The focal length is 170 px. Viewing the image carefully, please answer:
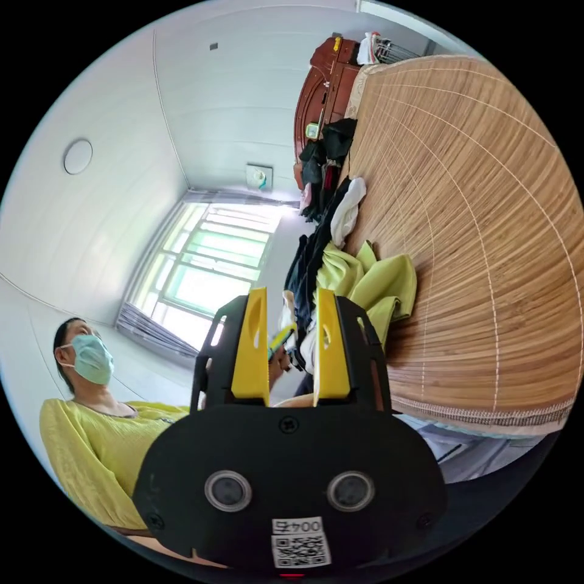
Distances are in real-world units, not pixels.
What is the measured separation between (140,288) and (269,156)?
125.42 inches

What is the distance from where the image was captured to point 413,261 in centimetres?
22.1

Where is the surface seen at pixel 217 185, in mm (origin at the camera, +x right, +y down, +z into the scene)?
(-1505, -2234, 2778)

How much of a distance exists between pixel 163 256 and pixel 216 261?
1.197 meters

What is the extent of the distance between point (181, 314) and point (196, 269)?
766mm

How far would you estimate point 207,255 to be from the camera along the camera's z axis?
2.624m

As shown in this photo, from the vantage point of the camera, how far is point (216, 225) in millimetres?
2833

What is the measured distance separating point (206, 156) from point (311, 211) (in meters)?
2.417

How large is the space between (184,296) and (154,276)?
885mm

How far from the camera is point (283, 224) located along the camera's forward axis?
2.767 metres

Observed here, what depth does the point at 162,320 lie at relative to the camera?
2.245m

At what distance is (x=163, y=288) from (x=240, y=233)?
1.649 meters

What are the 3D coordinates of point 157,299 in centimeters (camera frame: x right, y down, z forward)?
(-229.7, 5.1, 233.6)

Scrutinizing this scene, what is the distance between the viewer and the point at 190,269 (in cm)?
253.4

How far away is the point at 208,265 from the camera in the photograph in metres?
2.561

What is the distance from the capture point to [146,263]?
244.9 centimetres

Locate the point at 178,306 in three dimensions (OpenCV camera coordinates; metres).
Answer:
(-1.801, 0.163, 2.323)

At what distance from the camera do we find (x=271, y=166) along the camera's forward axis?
2.288 meters
